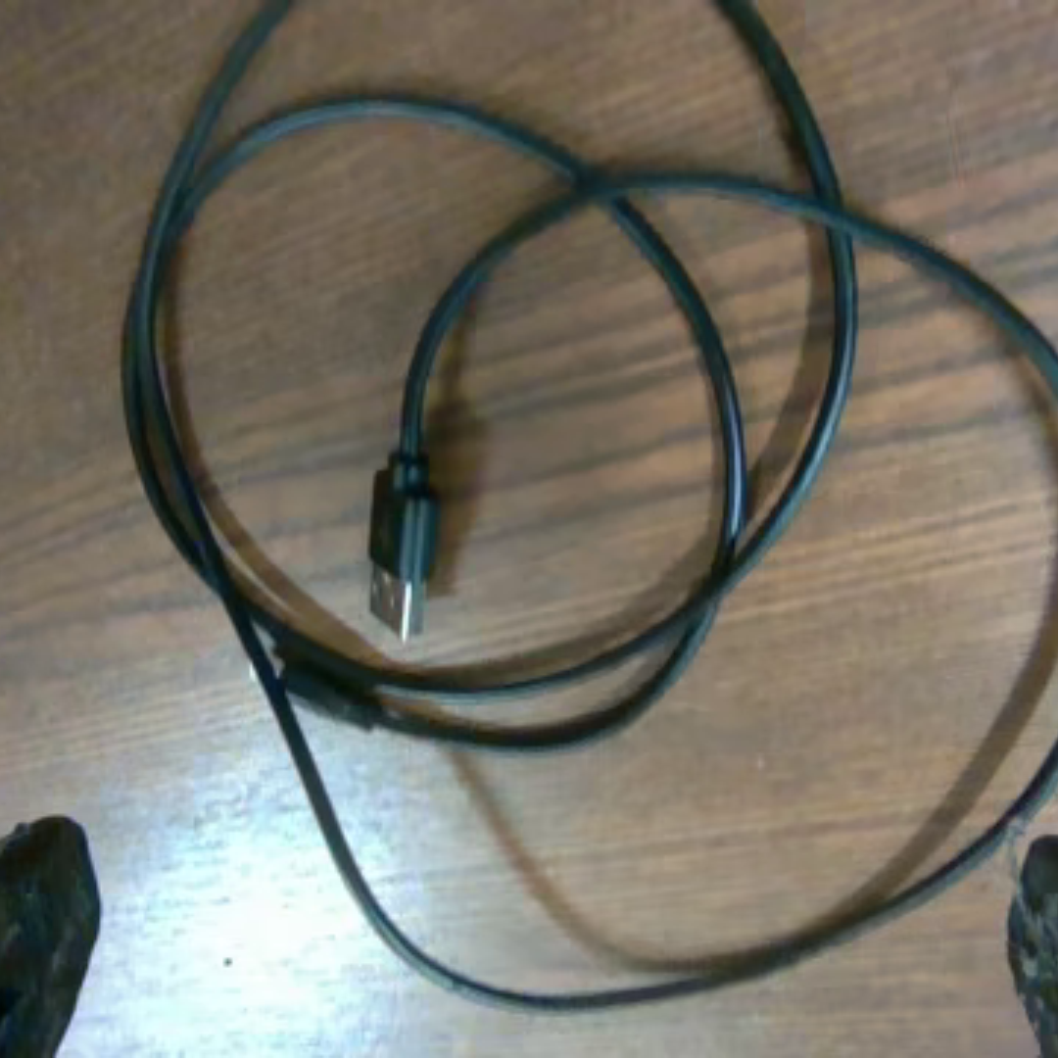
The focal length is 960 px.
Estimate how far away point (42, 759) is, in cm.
22.9
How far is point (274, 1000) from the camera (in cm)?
23.2
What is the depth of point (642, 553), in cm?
17.0
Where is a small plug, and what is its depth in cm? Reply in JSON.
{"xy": [404, 524], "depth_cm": 17.0}
